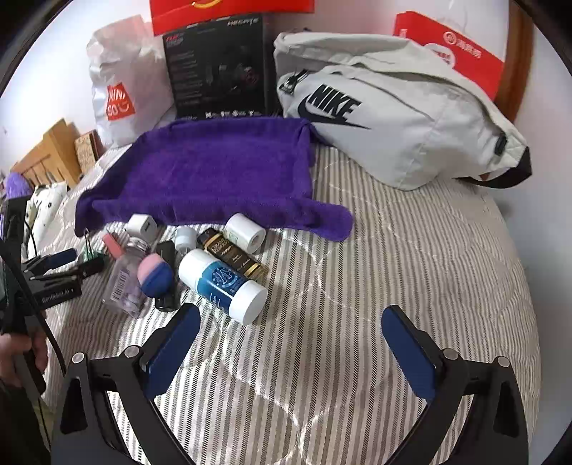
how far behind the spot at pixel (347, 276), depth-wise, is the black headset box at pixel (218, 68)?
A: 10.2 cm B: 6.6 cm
A: 10.2 cm
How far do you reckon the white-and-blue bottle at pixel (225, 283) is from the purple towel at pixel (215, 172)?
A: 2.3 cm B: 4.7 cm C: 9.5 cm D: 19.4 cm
D: 19.4 cm
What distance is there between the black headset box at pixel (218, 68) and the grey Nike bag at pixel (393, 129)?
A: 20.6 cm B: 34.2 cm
B: 34.2 cm
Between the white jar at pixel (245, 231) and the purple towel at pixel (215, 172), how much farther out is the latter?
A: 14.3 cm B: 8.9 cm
B: 8.9 cm
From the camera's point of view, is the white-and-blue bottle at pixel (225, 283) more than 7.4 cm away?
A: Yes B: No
A: Yes
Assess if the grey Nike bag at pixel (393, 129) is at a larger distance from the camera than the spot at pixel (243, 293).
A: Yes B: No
A: Yes
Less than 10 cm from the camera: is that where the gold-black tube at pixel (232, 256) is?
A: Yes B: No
B: No
